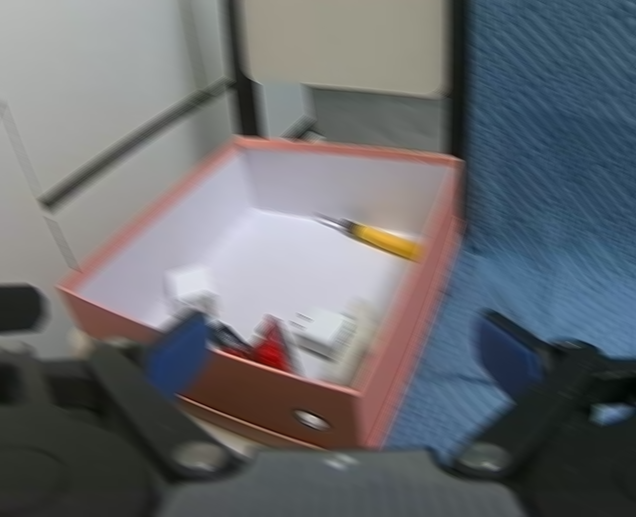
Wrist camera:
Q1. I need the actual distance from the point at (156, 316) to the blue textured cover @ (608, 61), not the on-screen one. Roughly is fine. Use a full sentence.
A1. The Euclidean distance from the point at (156, 316) to the blue textured cover @ (608, 61) measures 22 inches.

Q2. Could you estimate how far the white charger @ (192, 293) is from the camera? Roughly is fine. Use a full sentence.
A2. The distance between the lens and the white charger @ (192, 293) is 21 inches.

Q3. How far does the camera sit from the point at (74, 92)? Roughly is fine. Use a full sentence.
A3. In camera coordinates, the point at (74, 92) has a depth of 23 inches.

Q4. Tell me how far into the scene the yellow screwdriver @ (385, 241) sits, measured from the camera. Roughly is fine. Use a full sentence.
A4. From the lens, the yellow screwdriver @ (385, 241) is about 23 inches away.

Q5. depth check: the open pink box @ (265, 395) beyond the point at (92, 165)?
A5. No

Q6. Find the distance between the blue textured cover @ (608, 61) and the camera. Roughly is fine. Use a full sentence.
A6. From the lens, the blue textured cover @ (608, 61) is about 15 inches away.

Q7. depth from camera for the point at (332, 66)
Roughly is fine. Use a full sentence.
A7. The point at (332, 66) has a depth from the camera of 22 inches.

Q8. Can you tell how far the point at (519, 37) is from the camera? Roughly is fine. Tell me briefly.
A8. The depth of the point at (519, 37) is 16 inches.

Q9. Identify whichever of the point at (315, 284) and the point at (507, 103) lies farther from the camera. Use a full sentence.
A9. Comparing how far the point at (315, 284) and the point at (507, 103) are from the camera, the farther is the point at (315, 284).

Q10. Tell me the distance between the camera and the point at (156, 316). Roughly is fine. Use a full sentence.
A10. Along the camera's viewing axis, the point at (156, 316) is 21 inches out.

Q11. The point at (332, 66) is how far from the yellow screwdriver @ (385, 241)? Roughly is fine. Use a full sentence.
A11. As the crow flies, the yellow screwdriver @ (385, 241) to the point at (332, 66) is 9 inches.

